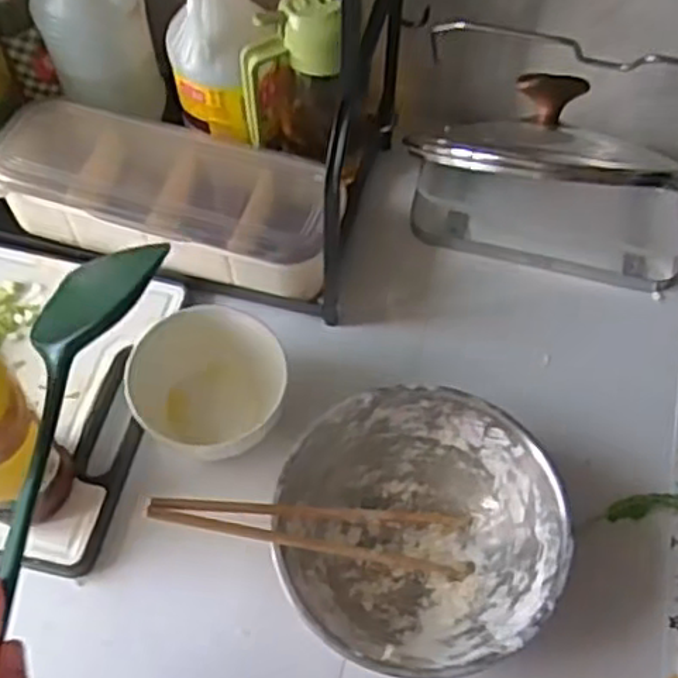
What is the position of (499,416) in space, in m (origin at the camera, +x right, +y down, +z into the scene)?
(0.113, 0.054, 0.577)

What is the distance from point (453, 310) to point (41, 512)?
0.38 meters

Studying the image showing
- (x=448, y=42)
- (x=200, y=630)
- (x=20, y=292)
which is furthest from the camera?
(x=448, y=42)

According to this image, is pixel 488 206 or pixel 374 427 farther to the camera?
pixel 488 206

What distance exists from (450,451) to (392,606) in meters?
0.12

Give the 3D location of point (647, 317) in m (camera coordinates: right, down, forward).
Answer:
(0.273, -0.019, 0.728)

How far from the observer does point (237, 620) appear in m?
0.57

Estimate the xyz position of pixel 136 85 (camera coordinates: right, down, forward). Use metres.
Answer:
(-0.185, -0.231, 0.772)

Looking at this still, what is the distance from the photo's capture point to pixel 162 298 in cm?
70.1

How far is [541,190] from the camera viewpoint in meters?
0.80

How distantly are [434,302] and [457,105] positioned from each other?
211 millimetres

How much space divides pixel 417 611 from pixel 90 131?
0.48m

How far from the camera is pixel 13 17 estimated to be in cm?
74.3

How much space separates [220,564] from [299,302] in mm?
230

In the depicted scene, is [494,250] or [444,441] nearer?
[444,441]

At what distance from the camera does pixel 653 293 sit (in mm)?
742

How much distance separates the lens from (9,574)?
1.497 feet

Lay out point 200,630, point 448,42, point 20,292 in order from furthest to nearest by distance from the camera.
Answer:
point 448,42
point 20,292
point 200,630

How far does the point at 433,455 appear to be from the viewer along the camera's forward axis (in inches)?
24.58

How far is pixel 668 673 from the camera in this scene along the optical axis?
565mm

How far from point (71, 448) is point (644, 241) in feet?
1.75

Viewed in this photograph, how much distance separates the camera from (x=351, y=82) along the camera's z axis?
0.54 meters

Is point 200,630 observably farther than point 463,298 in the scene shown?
No
